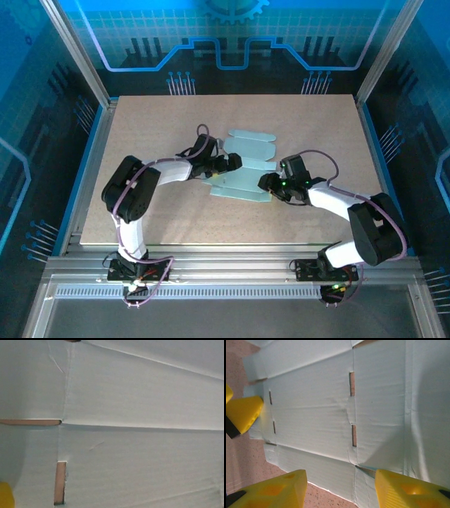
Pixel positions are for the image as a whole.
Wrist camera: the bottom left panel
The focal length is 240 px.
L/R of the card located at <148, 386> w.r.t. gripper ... right
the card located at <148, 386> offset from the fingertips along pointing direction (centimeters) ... 6.8
